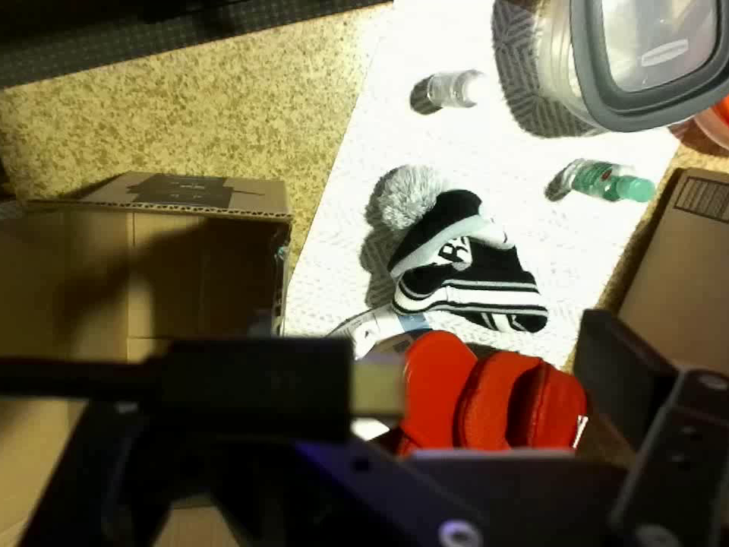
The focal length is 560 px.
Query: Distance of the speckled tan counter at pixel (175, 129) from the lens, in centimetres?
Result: I'd estimate 54.1 cm.
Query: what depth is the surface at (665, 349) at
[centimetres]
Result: 63.4 cm from the camera.
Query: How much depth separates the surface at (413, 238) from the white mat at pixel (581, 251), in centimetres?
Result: Estimated 11.4 cm.
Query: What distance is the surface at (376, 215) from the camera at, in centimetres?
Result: 60.7 cm from the camera.
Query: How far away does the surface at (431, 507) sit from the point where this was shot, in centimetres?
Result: Around 7.5 cm.
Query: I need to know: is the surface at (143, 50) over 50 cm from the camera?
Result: yes
